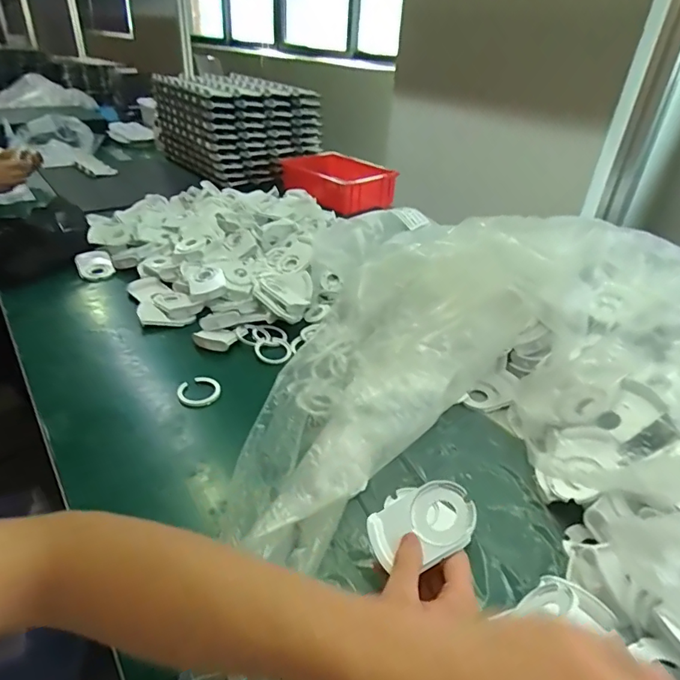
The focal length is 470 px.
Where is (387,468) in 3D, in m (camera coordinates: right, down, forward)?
(0.051, 0.138, 0.507)

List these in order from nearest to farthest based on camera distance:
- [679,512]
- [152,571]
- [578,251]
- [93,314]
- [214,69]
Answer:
[152,571], [679,512], [578,251], [93,314], [214,69]

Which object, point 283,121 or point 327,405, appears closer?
point 327,405

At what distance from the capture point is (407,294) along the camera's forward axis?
0.60 meters

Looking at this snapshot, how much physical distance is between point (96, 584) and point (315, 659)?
136mm

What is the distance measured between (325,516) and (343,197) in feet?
3.38

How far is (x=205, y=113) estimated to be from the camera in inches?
49.08

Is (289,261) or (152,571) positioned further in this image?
(289,261)

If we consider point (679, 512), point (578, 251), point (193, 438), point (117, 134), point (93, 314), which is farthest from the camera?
point (117, 134)

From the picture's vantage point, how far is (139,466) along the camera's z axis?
1.620 ft

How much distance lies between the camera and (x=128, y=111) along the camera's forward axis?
2.04 m

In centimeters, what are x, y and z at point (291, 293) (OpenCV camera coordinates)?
(-7.9, -7.6, 76.6)

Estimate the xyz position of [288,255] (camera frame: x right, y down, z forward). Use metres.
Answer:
(-0.092, -0.153, 0.850)

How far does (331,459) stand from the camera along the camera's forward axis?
467 mm

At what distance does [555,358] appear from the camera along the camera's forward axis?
1.791 feet

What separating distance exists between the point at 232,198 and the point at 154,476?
795 millimetres

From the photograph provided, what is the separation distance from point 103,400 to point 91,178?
109.0cm

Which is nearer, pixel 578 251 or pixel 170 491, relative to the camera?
pixel 170 491

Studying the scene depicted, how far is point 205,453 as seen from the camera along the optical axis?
50.4 cm

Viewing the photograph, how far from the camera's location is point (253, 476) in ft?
1.55

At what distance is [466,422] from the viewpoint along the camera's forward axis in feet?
1.92

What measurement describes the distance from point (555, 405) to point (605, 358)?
74 mm

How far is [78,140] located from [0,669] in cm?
144.1
